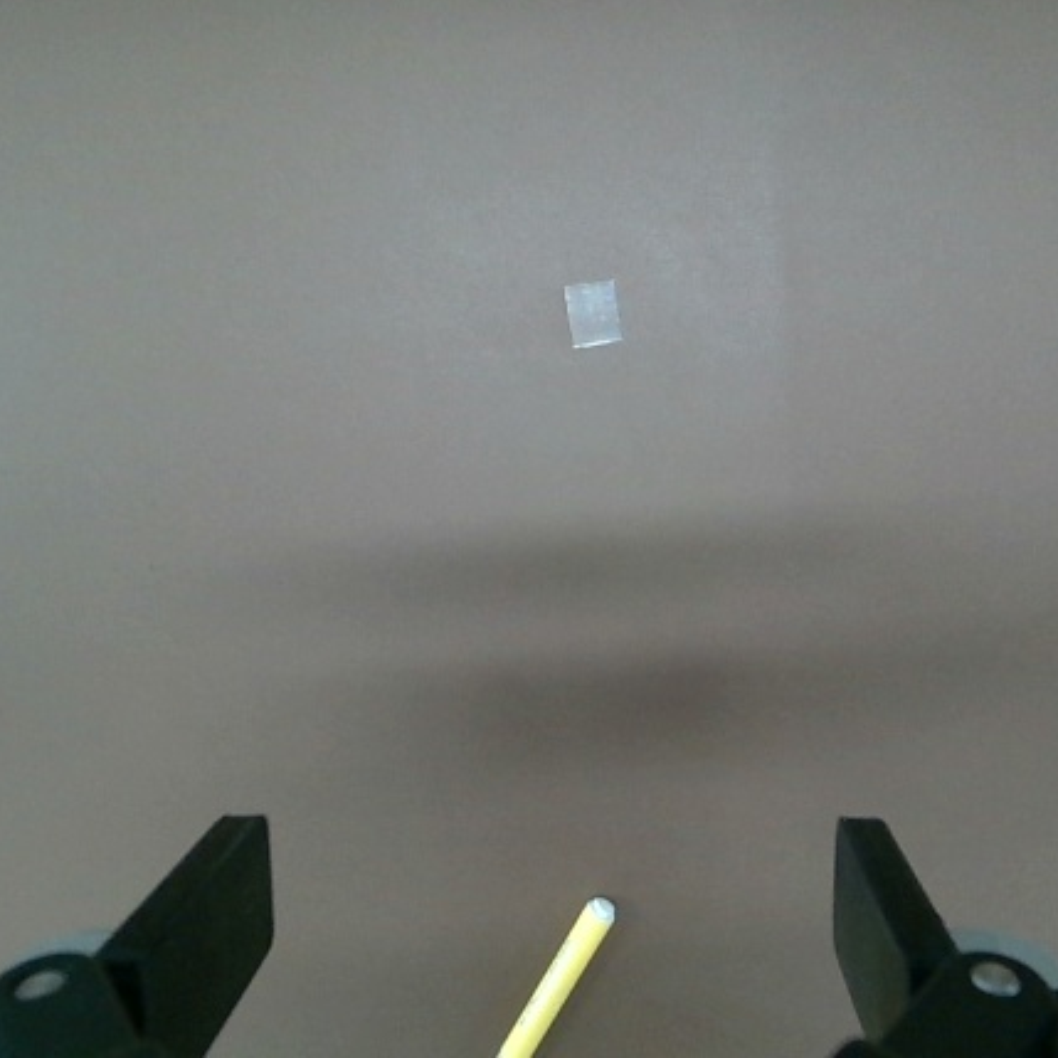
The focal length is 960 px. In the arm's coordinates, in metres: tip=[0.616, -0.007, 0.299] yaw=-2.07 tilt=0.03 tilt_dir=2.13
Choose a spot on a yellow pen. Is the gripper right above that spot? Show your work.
Yellow pen: pixel (593, 923)
Spot straight below the gripper: (604, 531)
Error right in the picture ≈ -0.009 m
Error up in the picture ≈ -0.199 m
Picture right, in the arm's axes = (cos(yaw), sin(yaw)) = (cos(-2.07), sin(-2.07)) = (-0.479, -0.878)
Picture up, in the arm's axes = (-sin(yaw), cos(yaw)) = (0.878, -0.479)
Move = error right * picture right + error up * picture up = -0.009 * (-0.479, -0.878) + (-0.199) * (0.878, -0.479) = (-0.170, 0.103) m
New position = tip + move = (0.616, -0.007) + (-0.170, 0.103) = (0.446, 0.096) m
Length of the move = sqrt((-0.170)^2 + 0.103^2) = 0.199 m
Lined up (within 0.02 m)? 0.199 >= 0.02, so no
